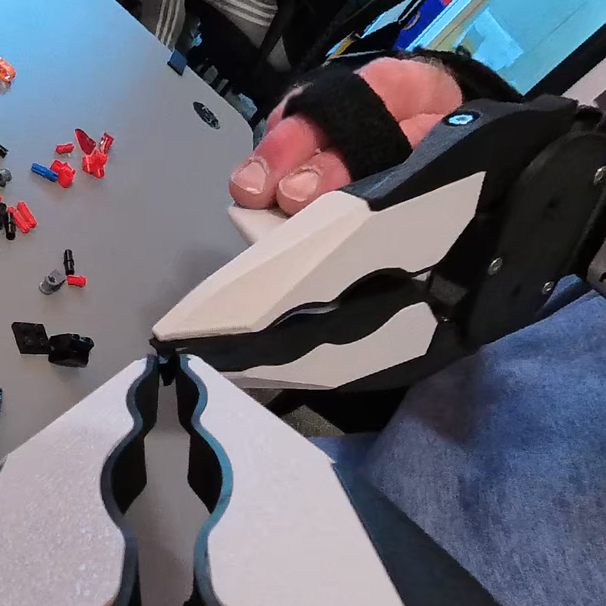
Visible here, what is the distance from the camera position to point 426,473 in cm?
25.0

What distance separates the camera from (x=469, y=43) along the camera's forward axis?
429.1 cm

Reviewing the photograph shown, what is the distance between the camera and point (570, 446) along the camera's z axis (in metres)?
0.24

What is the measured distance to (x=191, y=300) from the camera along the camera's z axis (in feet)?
0.48

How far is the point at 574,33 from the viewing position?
3.88m

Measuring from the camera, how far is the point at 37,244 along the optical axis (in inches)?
11.21

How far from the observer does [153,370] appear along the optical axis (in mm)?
123

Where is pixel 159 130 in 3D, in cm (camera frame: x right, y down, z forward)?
(-13.0, -14.3, 48.6)

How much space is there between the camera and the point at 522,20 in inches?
162.08

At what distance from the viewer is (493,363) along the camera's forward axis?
11.80 inches
